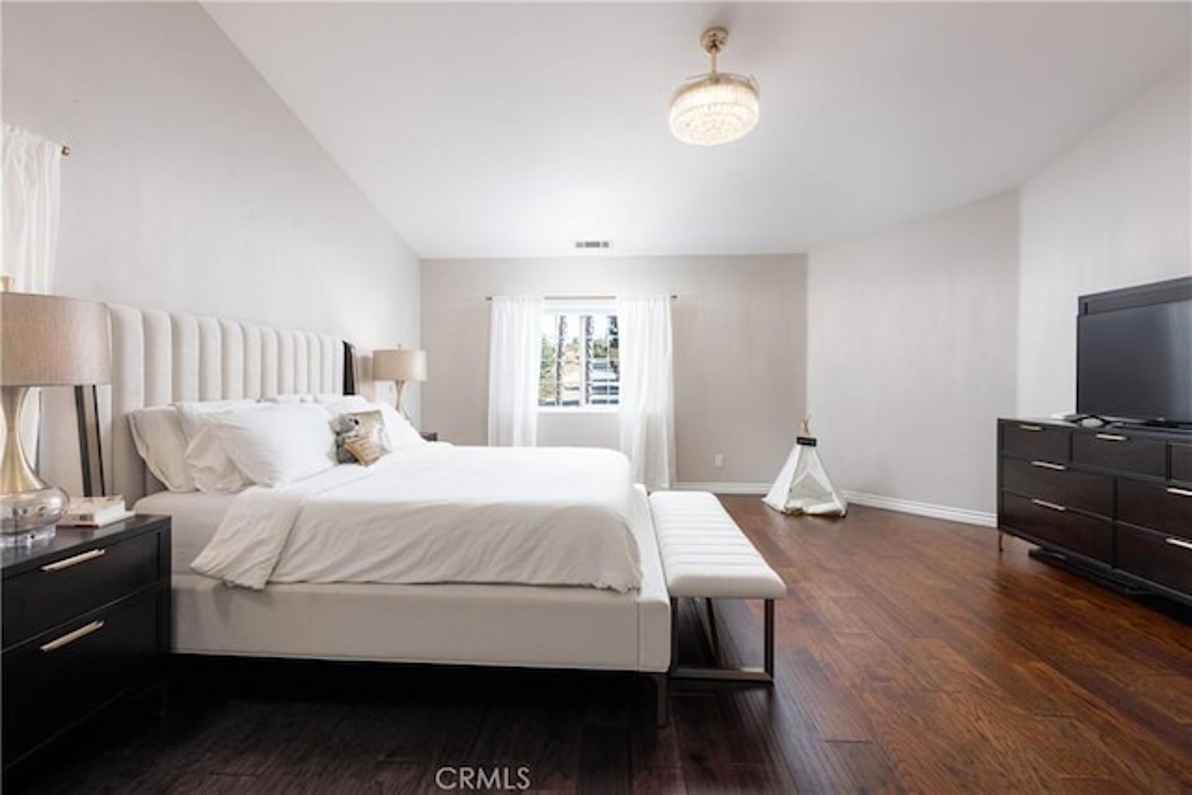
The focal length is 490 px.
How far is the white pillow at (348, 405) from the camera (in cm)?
296.7
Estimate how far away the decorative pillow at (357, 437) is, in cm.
255.5
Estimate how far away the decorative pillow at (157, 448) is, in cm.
192.2
